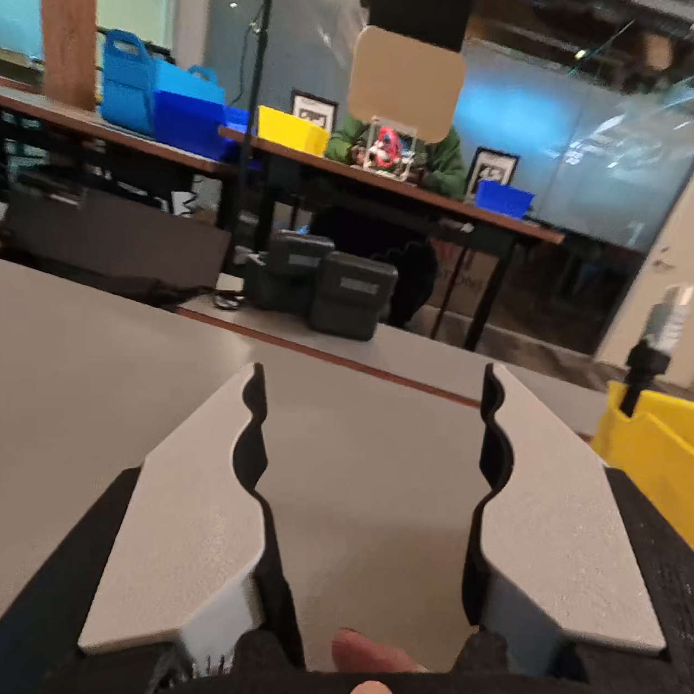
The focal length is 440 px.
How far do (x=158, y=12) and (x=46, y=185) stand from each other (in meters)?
4.138

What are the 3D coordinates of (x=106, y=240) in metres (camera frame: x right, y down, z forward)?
(-0.272, -0.116, 0.547)

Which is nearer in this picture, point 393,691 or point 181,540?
point 393,691

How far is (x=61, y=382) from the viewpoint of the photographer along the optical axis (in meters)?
0.287

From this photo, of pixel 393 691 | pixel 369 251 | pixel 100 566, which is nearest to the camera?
pixel 393 691

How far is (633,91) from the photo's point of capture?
10.787ft

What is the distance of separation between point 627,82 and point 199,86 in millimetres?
2985

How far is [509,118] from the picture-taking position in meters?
3.463

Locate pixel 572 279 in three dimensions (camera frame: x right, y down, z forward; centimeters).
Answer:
(193.1, -54.7, 373.6)

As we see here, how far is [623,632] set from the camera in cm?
5.4

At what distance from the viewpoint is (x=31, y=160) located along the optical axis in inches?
104.38

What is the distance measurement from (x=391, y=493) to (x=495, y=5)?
13.097 ft

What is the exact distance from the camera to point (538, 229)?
151.7 centimetres

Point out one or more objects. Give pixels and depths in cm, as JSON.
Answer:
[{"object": "plug", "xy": [658, 332], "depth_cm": 22.1}, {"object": "worktop", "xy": [20, 361], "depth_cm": 29.9}]

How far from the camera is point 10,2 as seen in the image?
3849 millimetres

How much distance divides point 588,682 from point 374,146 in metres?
1.793

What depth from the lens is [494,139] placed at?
352.1 centimetres

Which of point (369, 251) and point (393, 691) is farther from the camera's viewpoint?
point (369, 251)
